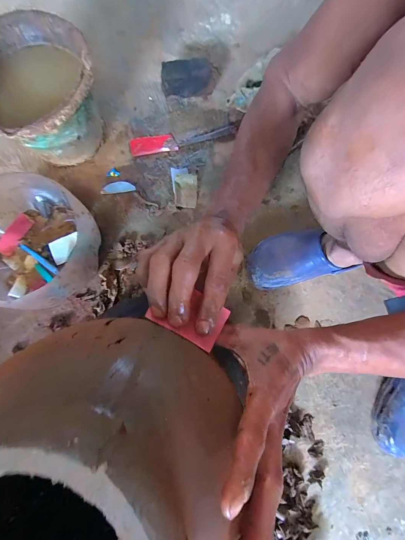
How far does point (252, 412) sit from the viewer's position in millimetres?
178

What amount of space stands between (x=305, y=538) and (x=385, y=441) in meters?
0.227

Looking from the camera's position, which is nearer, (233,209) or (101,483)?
(101,483)

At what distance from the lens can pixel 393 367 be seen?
254mm

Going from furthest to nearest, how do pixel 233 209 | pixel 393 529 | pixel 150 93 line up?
pixel 150 93, pixel 393 529, pixel 233 209

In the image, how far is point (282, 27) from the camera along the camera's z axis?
0.694 metres

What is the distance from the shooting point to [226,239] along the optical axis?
0.795ft

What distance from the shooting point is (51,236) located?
22.51 inches

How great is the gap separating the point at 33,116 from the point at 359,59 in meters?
0.615

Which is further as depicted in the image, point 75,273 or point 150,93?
point 150,93

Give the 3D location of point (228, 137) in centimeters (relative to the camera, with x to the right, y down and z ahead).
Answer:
(6.5, -31.0, 61.4)

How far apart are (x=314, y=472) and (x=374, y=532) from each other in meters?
0.141

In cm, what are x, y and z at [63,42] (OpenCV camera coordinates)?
(-27.2, -44.5, 53.0)

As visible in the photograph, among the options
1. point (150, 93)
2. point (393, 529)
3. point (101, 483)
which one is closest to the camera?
point (101, 483)

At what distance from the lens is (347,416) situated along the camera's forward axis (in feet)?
1.548

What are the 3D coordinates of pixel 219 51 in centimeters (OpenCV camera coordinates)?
(4.7, -55.1, 66.9)

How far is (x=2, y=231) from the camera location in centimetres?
55.7

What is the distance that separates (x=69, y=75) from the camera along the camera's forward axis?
57.6cm

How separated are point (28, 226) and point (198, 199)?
382 mm

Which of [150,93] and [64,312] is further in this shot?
[150,93]

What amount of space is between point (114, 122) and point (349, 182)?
661 mm

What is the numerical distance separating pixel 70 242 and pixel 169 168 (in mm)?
278

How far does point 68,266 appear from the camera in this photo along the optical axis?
1.434 feet
